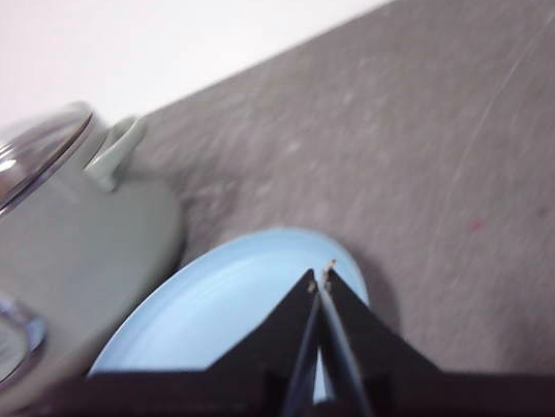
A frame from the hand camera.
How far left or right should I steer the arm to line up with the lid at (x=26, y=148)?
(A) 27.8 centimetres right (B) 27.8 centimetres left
(B) 27.8 centimetres left
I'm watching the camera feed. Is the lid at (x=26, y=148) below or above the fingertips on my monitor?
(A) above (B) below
(A) above
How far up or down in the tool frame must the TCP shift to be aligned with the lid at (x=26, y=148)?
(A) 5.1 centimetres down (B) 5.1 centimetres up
(A) 5.1 centimetres down
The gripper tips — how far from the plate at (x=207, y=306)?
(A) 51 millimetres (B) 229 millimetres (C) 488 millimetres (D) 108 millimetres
(B) 229 millimetres
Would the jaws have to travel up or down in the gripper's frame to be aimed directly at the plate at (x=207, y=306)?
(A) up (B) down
(B) down
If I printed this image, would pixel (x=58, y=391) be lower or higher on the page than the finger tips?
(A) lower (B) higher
(A) lower
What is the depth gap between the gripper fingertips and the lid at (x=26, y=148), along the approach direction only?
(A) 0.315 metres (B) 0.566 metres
(A) 0.315 metres
